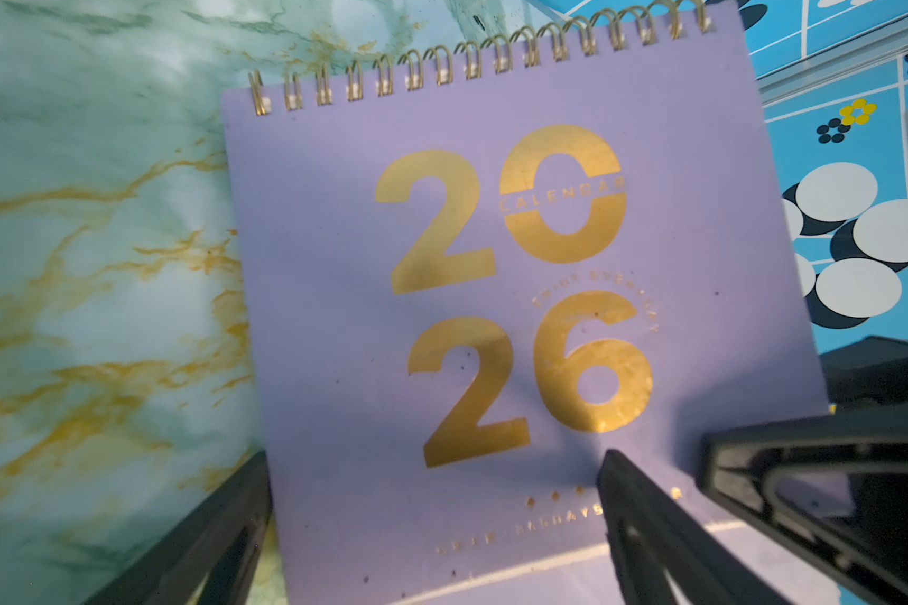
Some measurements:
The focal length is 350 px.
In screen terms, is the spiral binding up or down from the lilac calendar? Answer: up
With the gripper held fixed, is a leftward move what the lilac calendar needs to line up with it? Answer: yes
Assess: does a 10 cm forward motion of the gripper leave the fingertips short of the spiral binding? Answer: no
